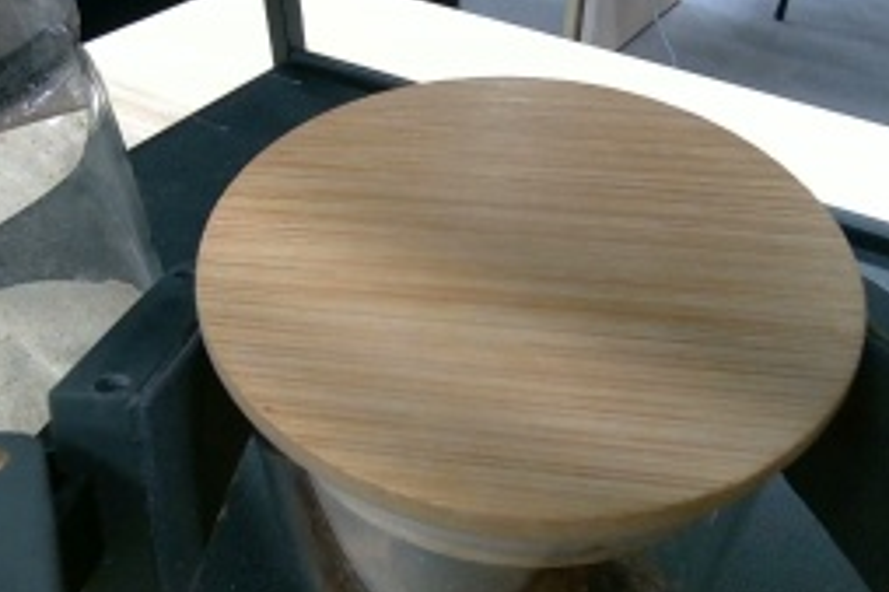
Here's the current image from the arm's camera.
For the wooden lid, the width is 5.4cm.
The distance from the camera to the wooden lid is 7.4cm.
